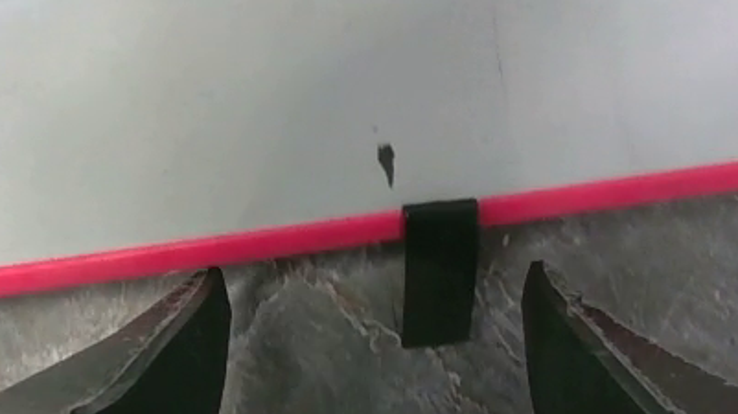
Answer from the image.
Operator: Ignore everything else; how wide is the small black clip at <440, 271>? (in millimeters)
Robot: 13 millimeters
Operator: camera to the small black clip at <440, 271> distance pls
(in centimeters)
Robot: 14.2 centimeters
